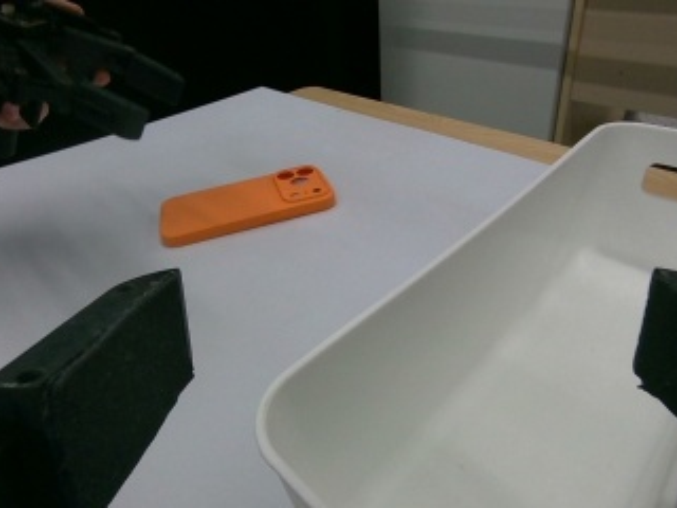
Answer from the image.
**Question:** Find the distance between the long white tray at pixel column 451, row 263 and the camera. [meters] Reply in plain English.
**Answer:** Along the camera's viewing axis, the long white tray at pixel column 451, row 263 is 0.183 m out.

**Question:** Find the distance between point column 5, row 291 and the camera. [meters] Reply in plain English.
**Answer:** Along the camera's viewing axis, point column 5, row 291 is 0.363 m out.

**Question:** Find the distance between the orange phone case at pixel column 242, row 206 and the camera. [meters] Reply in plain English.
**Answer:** Along the camera's viewing axis, the orange phone case at pixel column 242, row 206 is 0.407 m out.

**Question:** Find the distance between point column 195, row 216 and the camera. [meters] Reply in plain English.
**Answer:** Along the camera's viewing axis, point column 195, row 216 is 0.399 m out.

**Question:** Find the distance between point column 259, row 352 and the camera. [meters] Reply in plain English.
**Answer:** Along the camera's viewing axis, point column 259, row 352 is 0.280 m out.

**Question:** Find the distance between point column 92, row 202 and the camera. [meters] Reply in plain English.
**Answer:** Along the camera's viewing axis, point column 92, row 202 is 0.474 m out.

